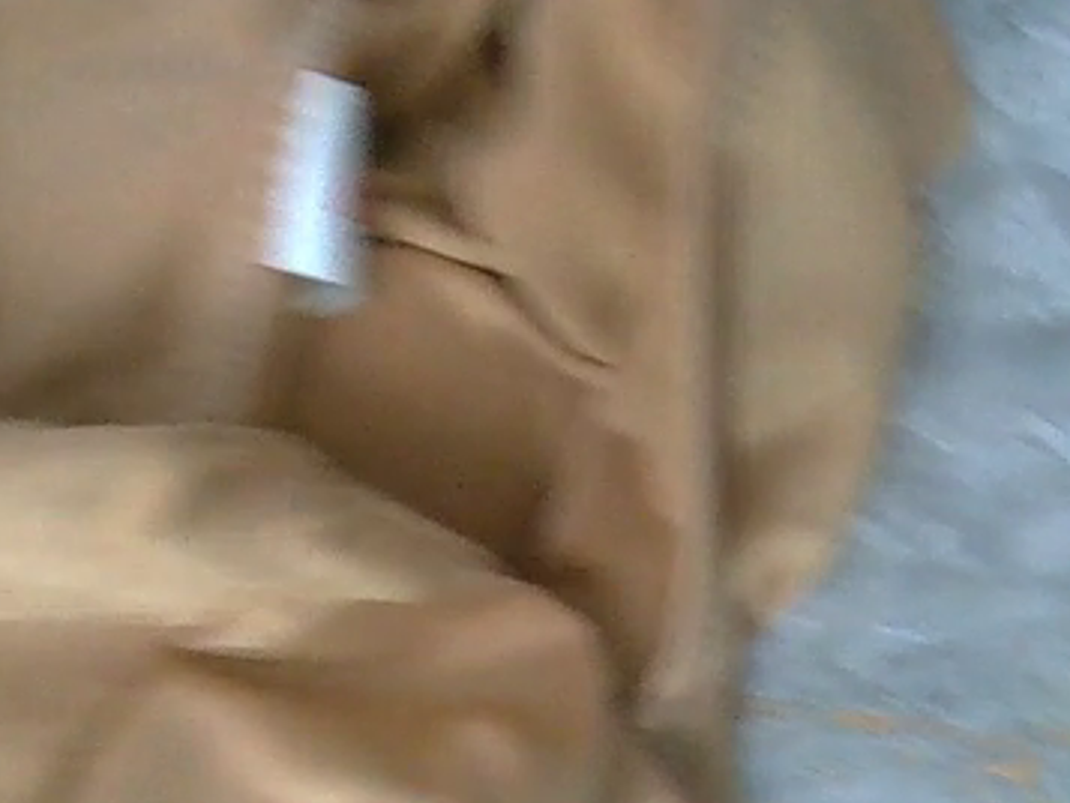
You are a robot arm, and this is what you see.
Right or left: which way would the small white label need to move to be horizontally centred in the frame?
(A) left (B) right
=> B
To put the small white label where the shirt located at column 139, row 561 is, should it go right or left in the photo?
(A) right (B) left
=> B
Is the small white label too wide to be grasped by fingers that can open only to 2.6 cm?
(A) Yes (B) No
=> B
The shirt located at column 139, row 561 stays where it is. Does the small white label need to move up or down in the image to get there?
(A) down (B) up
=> A
